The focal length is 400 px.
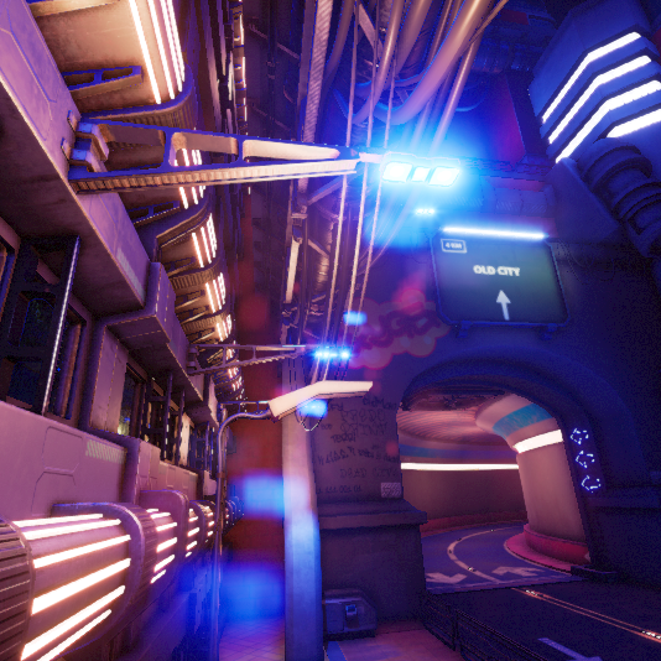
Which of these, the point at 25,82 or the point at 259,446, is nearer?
the point at 25,82

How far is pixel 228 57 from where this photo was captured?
14.2m

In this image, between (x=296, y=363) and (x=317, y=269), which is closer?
(x=317, y=269)

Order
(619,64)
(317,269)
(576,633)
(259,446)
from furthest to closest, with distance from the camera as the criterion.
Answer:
(619,64)
(259,446)
(576,633)
(317,269)

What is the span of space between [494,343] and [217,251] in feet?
58.3

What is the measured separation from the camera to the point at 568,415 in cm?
2483

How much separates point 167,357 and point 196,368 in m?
1.23

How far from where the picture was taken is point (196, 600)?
7.85 m

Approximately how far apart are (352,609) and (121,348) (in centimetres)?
1295

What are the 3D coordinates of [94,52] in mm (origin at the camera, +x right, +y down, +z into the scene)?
(-2095, -2457, 3743)

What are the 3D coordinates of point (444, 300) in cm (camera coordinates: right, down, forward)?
(609, -154, 2106)

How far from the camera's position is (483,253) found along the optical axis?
22.7m

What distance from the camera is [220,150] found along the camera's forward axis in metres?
3.59

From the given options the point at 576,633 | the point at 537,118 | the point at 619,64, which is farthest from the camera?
the point at 537,118

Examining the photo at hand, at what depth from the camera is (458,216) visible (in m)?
27.1

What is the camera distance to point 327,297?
10.5 metres

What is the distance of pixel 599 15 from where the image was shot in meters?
32.2

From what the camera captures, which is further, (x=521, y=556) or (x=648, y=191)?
(x=521, y=556)

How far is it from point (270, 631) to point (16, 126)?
17300 mm

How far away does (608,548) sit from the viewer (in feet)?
69.1

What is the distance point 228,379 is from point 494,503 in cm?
5938

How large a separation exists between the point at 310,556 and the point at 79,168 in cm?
1267

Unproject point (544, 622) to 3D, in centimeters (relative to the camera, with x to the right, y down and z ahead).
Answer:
(824, 1126, 1440)
